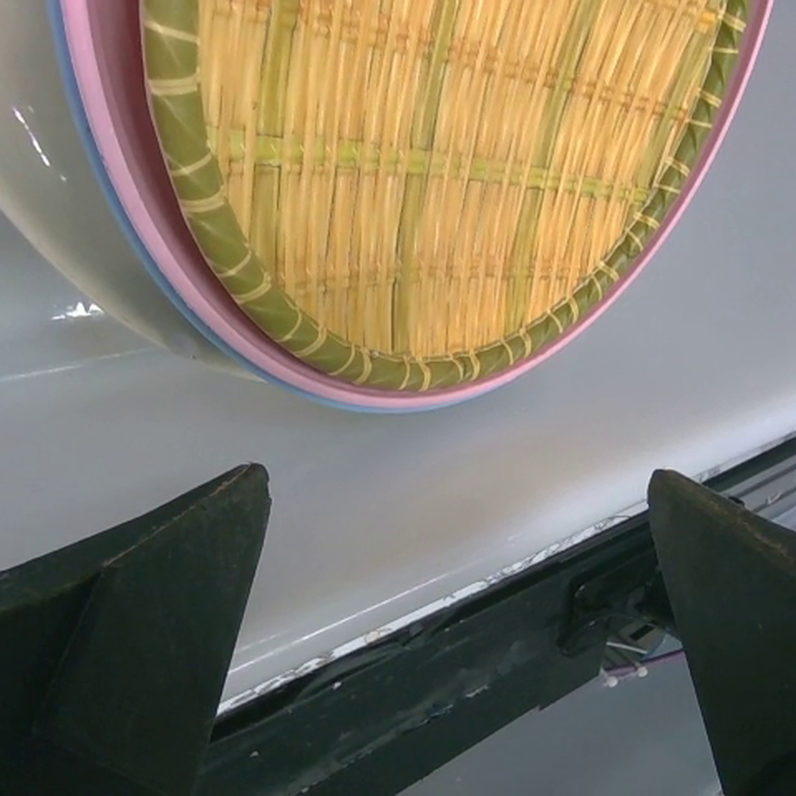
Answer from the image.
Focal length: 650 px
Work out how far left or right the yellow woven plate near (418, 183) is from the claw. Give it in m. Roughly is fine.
Looks like 0.01 metres to the left.
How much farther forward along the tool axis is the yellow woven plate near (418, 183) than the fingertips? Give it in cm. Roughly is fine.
Still 7 centimetres.
